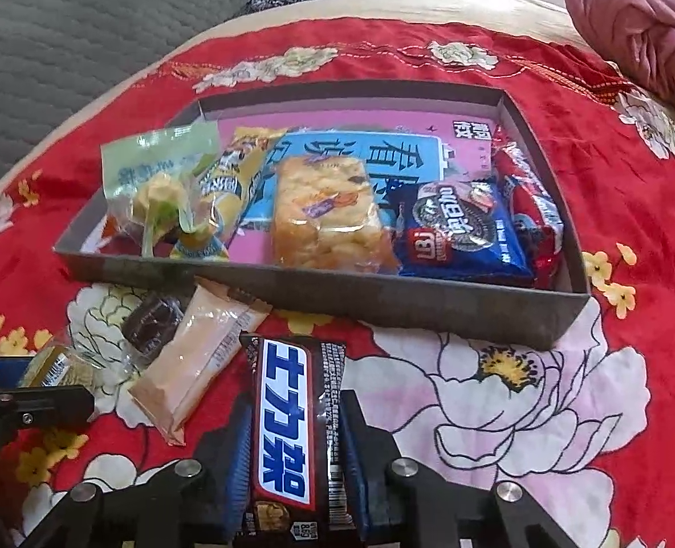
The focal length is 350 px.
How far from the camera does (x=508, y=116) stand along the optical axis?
9.57 inches

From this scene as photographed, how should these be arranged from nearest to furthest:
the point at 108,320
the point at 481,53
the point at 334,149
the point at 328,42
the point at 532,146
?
the point at 108,320 → the point at 532,146 → the point at 334,149 → the point at 481,53 → the point at 328,42

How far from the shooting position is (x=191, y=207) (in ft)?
0.572

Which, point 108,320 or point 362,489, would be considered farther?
point 108,320

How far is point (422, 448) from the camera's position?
11.5 centimetres

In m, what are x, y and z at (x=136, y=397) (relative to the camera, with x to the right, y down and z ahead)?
(-0.086, 0.052, 0.127)

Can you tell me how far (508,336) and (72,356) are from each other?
0.658 ft

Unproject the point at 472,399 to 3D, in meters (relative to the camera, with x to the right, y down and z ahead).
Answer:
(0.055, 0.048, 0.125)

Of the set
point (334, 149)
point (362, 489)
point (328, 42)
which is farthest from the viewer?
point (328, 42)

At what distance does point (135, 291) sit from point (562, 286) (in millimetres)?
224

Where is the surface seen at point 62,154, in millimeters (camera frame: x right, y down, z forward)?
(-342, -167, 327)

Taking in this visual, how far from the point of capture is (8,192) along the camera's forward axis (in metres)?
0.296

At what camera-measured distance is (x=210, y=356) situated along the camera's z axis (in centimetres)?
13.4

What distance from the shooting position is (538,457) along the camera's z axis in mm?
103

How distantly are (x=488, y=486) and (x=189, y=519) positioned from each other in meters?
0.100

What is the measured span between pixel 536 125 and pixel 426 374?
25.8 cm

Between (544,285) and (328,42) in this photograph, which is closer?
(544,285)

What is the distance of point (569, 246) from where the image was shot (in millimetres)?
135

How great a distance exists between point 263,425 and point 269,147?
17.4 cm

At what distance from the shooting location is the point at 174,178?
0.581 feet

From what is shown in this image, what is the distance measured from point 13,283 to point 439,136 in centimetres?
36.2

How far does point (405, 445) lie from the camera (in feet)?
0.383

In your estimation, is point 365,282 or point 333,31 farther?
point 333,31
